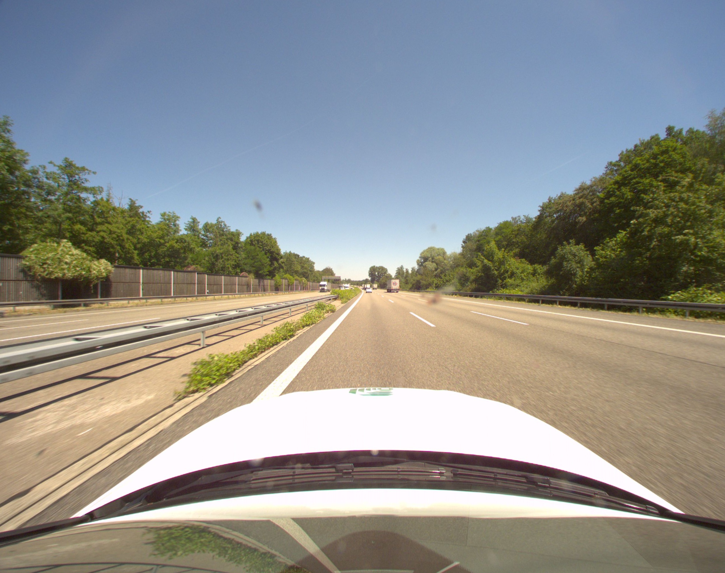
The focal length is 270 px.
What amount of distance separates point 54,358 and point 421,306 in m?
19.5

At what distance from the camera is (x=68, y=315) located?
57.8 feet

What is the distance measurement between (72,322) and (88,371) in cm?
1187

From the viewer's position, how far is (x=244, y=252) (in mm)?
63386

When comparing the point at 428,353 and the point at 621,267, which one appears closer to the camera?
the point at 428,353

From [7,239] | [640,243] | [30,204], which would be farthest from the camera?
[7,239]

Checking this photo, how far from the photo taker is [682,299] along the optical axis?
12927mm

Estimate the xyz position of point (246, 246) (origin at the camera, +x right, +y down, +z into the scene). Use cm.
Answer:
(-2729, -851, 6089)

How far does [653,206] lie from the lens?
15.6 m

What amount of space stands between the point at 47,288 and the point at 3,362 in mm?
25716

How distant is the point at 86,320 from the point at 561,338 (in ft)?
68.0

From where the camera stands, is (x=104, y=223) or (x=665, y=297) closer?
(x=665, y=297)

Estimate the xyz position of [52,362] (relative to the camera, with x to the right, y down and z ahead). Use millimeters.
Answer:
(-4021, 973, 3464)

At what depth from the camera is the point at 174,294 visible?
33.1 m

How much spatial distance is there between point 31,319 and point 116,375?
17.3 metres

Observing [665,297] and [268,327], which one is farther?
[665,297]

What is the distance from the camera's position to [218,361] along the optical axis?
4738 millimetres

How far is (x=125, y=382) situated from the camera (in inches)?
175

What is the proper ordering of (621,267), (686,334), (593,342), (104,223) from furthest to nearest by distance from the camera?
(104,223), (621,267), (686,334), (593,342)

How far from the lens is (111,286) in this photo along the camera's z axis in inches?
1016

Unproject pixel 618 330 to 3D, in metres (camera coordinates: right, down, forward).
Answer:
(8.18, 1.47, 8.83)

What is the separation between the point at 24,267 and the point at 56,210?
19.8 feet

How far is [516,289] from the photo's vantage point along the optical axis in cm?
2958
